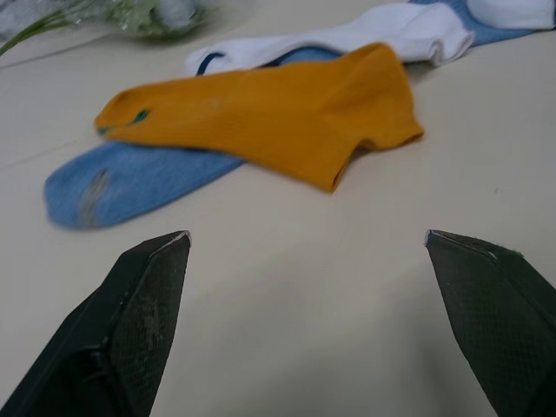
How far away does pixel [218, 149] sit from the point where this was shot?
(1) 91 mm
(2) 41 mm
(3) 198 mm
3
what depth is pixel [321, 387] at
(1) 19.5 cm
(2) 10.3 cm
2
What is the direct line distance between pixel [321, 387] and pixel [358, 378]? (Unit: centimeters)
1.1 cm.
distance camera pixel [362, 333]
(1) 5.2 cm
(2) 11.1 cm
2
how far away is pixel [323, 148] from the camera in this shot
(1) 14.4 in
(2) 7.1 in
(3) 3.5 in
2
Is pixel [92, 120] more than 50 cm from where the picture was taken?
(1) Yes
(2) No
2
